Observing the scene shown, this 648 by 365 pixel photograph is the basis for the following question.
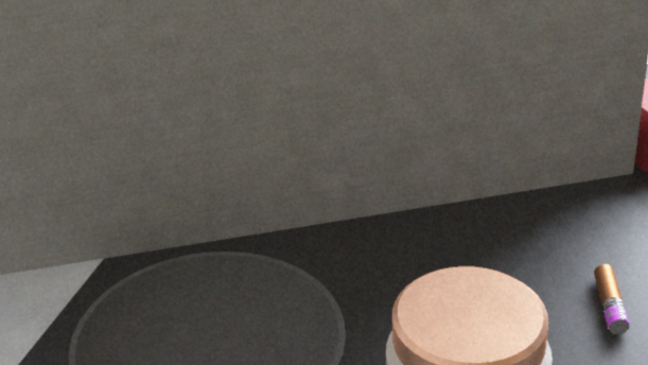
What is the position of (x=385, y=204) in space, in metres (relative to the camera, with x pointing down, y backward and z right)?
(0.013, -0.650, 0.036)

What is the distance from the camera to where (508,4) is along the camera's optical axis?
1.945 ft

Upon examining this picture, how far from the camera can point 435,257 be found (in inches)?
24.29

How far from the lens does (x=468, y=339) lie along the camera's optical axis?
39.8cm

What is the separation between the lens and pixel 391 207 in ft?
2.138

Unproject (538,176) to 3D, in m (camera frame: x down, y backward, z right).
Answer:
(-0.004, -0.662, 0.128)

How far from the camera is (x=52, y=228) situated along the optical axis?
61.0cm

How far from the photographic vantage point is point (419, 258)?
61.7 cm

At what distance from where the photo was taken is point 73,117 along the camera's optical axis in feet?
1.886

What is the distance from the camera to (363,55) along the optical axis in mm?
591

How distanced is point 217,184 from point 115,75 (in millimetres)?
90

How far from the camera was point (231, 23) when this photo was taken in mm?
564

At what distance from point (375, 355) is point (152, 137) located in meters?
0.167

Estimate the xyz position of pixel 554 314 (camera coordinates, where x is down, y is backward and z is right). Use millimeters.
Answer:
(68, -574, 119)
